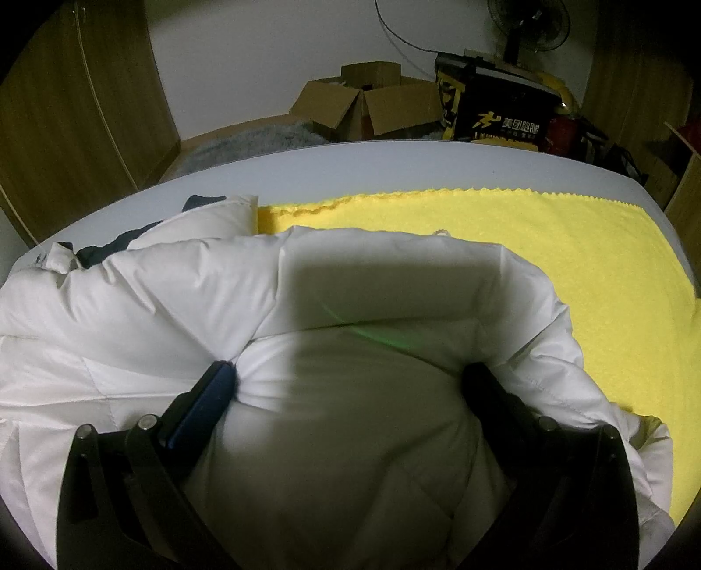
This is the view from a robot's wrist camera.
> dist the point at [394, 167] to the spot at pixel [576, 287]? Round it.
18 cm
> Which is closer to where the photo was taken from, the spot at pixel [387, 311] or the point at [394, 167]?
the spot at pixel [387, 311]
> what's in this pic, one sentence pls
A gripper's two dark jaws are at a puffy white quilted item lying on a light-coloured surface with a yellow cloth.
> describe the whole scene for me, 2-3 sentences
A white padded item, possibly a jacket or quilt, fills the foreground between two black gripper jaws. It sits on a pale surface with a bright yellow cloth under it and something dark at the left. Behind are an open cardboard box, a black bag with yellow graphics, a fan and wooden cabinet doors.
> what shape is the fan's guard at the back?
The fan's guard is round.
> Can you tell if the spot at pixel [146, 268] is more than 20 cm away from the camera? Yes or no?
no
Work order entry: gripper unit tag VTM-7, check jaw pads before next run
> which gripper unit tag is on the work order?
The gripper unit tag is VTM-7.
